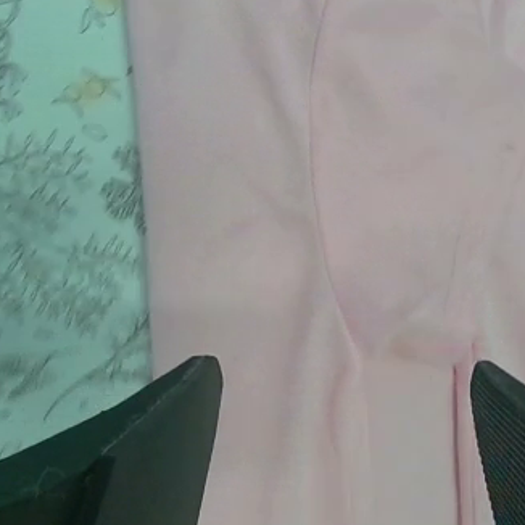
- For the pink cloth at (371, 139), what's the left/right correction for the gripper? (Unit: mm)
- 12 mm to the right
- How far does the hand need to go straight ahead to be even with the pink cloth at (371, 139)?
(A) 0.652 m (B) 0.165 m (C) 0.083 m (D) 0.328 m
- B
